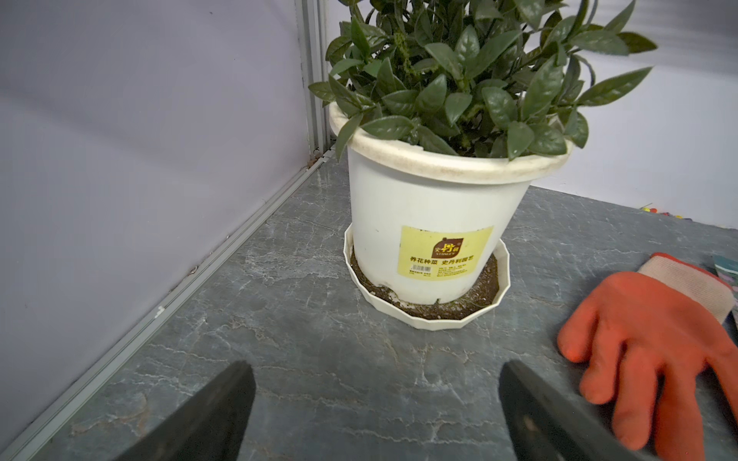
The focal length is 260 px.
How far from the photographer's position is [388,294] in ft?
0.75

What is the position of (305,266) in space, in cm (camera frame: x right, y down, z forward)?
(-6.8, 3.7, 26.4)

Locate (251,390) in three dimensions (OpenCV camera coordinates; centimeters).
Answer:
(-4.5, 5.7, 9.7)

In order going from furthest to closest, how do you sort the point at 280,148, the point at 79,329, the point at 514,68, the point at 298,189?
the point at 280,148
the point at 298,189
the point at 79,329
the point at 514,68

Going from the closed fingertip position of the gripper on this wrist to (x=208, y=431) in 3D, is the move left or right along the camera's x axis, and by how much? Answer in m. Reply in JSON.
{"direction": "left", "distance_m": 0.046}

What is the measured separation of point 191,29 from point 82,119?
4.81 inches

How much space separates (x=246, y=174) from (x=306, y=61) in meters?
0.20

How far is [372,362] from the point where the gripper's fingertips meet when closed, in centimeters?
11.5

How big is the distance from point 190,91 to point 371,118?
21.4 centimetres

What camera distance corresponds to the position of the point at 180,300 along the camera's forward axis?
230 mm

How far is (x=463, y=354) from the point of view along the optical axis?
0.21 metres

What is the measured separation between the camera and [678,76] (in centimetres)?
32.5

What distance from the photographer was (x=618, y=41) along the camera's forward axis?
12.5cm

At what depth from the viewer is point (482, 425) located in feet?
0.57

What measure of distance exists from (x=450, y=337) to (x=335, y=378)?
0.10m

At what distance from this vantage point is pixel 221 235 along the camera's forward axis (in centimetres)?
31.8

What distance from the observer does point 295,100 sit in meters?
0.41

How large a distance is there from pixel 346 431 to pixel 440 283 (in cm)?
11.5

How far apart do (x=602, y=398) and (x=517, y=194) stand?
5.70 inches

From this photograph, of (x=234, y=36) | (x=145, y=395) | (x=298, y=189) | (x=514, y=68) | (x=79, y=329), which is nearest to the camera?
(x=514, y=68)

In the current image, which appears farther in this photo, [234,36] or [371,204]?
[234,36]

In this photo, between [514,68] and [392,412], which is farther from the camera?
[392,412]

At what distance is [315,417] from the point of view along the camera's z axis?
0.17 meters

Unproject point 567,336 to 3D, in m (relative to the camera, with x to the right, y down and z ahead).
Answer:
(0.157, 0.082, 0.209)

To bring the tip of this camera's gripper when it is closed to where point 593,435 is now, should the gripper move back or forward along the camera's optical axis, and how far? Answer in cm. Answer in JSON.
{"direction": "back", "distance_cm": 3.5}

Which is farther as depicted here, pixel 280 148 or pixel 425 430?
pixel 280 148

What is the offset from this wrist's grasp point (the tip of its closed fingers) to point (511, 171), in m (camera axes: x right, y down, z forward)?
(0.070, -0.077, 0.035)
